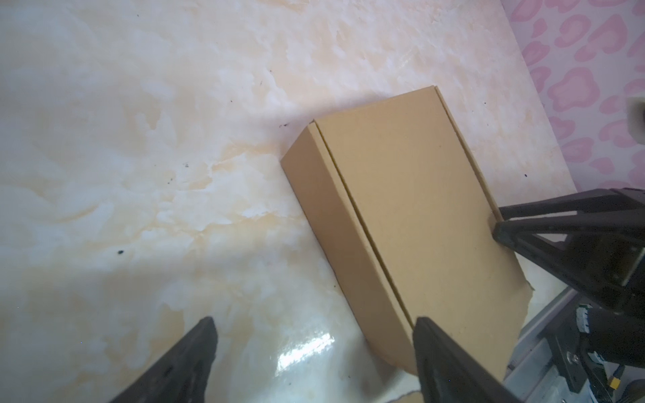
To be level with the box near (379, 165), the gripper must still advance 3.2 inches.
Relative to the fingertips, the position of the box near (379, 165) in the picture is higher.
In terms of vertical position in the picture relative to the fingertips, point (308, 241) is further up.
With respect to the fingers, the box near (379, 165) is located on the right.
